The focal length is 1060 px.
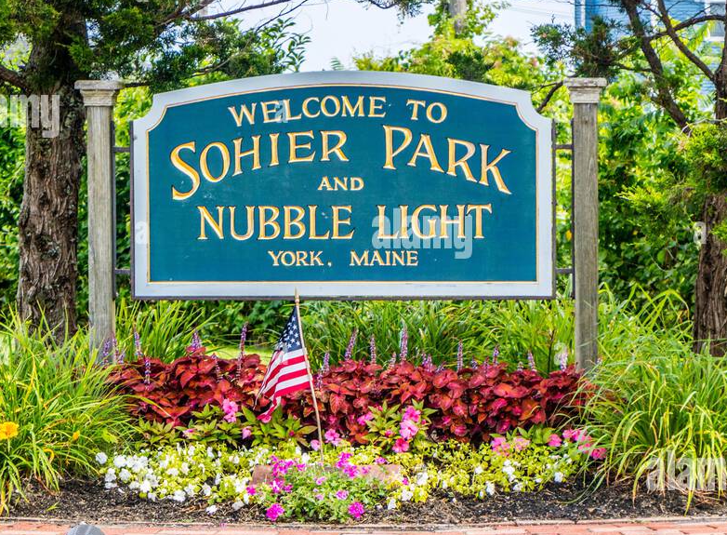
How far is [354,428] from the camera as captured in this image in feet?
19.7

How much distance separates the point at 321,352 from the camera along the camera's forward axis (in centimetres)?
735

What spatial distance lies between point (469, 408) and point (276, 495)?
1.32 metres

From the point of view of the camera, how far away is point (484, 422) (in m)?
6.05

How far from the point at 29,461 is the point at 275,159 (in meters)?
2.37

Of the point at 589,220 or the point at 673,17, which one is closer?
the point at 589,220

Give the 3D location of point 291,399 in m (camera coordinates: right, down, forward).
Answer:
(-0.42, 0.77, 6.19)

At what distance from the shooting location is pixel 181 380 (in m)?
6.43

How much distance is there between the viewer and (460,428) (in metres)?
5.96

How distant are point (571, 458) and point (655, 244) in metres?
2.81

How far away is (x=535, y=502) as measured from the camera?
5.42 metres

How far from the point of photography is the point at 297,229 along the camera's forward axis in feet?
22.1

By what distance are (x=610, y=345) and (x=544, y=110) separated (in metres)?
2.41

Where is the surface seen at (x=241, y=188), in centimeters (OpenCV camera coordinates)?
(-78, -50, 681)

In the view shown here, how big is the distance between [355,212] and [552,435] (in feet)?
6.18

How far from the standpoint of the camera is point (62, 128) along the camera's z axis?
746cm

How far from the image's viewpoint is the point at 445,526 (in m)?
5.14

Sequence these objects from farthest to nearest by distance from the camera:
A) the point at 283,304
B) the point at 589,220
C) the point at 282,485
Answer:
the point at 283,304
the point at 589,220
the point at 282,485

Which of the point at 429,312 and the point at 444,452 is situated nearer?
the point at 444,452

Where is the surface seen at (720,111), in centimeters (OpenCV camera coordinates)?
(239, -105, 697)

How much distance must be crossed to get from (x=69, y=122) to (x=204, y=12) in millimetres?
1335

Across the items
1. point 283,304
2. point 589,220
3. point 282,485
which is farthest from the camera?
point 283,304

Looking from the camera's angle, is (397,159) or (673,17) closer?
(397,159)
